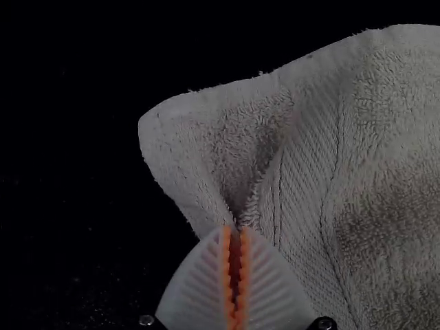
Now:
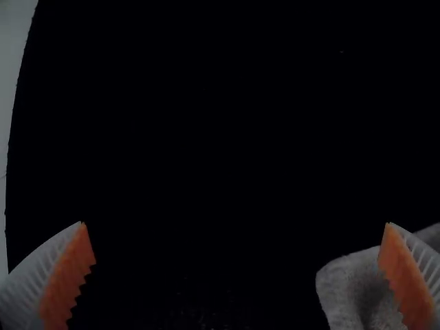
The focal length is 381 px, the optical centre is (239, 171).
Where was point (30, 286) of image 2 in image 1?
on the gripper
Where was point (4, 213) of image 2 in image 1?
out of view
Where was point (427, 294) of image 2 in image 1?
on the gripper
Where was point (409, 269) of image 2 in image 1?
on the gripper
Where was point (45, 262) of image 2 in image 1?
on the gripper
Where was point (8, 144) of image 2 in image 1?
out of view
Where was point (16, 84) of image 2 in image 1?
out of view
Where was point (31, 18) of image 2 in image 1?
out of view
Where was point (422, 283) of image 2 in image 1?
on the gripper
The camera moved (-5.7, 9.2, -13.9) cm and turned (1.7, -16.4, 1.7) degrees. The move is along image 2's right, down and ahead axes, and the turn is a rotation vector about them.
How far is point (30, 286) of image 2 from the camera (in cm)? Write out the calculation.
In image 1: it moves with the camera, so can't triangulate
Depth by eye: about 8.6 cm
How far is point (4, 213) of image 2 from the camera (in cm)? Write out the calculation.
In image 1: out of view, so can't triangulate
Depth by eye: about 29.4 cm
